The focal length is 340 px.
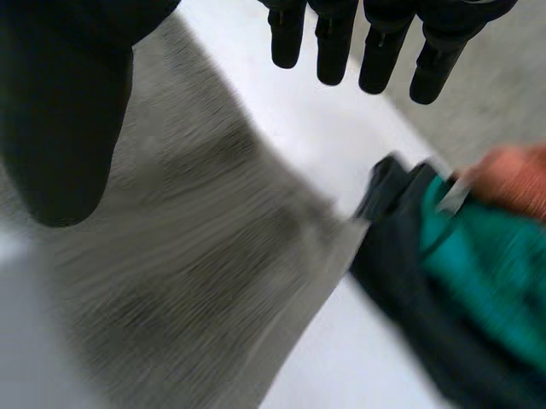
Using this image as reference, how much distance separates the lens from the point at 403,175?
12.98 inches

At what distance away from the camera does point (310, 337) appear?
203 mm

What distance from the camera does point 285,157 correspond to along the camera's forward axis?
0.29 m

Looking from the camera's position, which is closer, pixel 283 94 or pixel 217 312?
pixel 217 312

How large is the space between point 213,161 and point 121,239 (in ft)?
0.30

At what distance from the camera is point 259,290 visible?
20.0 centimetres

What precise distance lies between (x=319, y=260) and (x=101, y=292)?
14.7cm

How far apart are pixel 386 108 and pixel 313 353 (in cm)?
49.0

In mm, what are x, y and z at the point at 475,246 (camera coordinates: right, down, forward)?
(129, 28, 209)

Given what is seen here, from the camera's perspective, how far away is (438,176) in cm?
33.2

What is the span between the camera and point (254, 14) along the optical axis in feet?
1.42

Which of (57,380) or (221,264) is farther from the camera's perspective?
(221,264)

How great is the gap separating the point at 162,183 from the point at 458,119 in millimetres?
554

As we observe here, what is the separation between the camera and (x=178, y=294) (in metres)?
0.17

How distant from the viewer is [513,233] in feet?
0.64

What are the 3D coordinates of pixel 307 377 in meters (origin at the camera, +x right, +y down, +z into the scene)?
(0.021, 0.098, 0.186)

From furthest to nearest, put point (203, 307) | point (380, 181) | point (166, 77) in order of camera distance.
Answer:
point (380, 181)
point (166, 77)
point (203, 307)

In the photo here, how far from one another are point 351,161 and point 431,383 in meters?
0.22

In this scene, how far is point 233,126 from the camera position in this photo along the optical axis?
10.67 inches

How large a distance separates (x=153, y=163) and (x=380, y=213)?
181mm

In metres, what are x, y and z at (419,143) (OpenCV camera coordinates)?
(0.263, -0.103, 0.591)

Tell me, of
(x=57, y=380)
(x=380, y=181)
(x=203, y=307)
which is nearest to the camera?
(x=57, y=380)

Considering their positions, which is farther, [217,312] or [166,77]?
[166,77]
